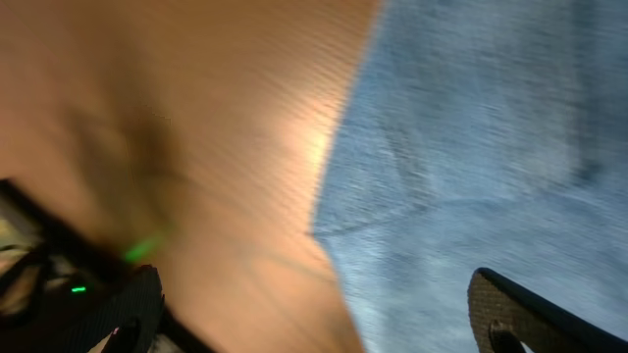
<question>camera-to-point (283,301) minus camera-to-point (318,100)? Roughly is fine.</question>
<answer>3 inches</answer>
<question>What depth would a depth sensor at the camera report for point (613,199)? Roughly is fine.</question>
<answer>5 inches</answer>
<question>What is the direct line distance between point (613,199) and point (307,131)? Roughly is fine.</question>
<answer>5 inches</answer>
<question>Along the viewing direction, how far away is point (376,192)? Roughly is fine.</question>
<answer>7 inches</answer>
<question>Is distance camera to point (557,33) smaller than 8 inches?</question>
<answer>Yes</answer>
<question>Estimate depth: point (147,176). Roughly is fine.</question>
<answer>10 inches</answer>
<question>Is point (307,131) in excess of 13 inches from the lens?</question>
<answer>No</answer>
